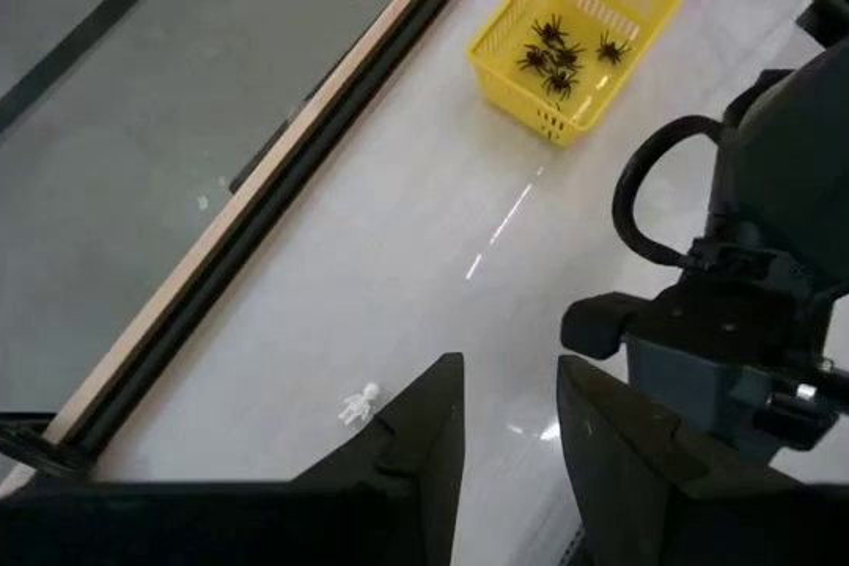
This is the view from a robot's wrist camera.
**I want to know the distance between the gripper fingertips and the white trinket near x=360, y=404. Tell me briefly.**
0.284 m in a straight line.

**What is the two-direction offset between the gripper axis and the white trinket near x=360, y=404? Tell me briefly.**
It's 0.089 m to the left and 0.151 m down.

